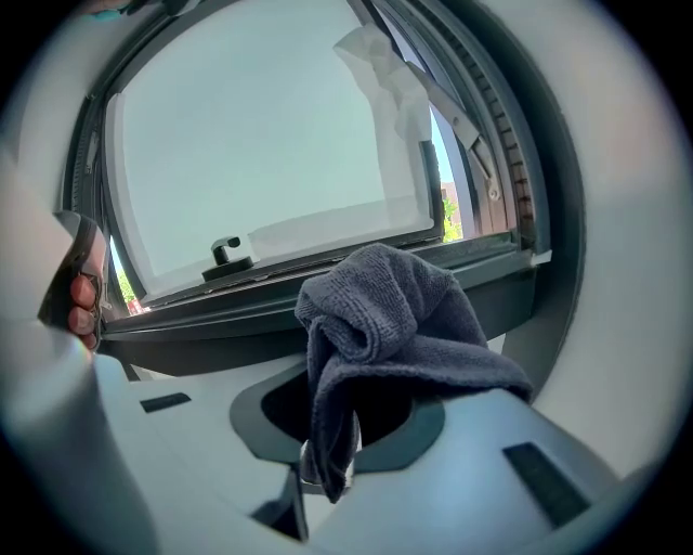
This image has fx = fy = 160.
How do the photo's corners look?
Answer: The corners are dark because the wide-angle view is rounded.
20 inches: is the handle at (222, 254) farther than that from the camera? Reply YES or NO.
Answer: NO
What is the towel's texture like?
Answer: It has a soft, fuzzy, finely looped texture.
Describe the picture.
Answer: A fisheye view shows a dark grey-blue towel held by a gripper in front of a frosted window with a dark frame and a small black latch.
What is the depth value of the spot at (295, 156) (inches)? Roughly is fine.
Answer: 9 inches
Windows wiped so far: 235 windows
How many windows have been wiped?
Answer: So far, 235 windows have been wiped.
